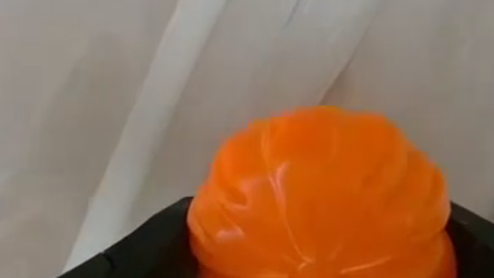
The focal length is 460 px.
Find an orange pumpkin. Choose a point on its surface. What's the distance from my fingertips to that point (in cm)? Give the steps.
Where the fingertips would meet: at (317, 219), depth: about 11.0 cm
Orange pumpkin: at (319, 211), depth: about 7.9 cm
Ahead = object depth - fingertip depth = 7.9 - 11.0 = -3.1 cm
Right of the fingertips: about -0.2 cm
Down from the fingertips: about -0.7 cm
Total distance = sqrt(ahead^2 + right^2 + down^2) = sqrt((-3.1)^2 + (-0.2)^2 + (-0.7)^2) = 3.2 cm
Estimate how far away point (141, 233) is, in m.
0.083
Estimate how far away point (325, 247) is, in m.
0.079
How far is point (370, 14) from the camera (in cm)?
11.5
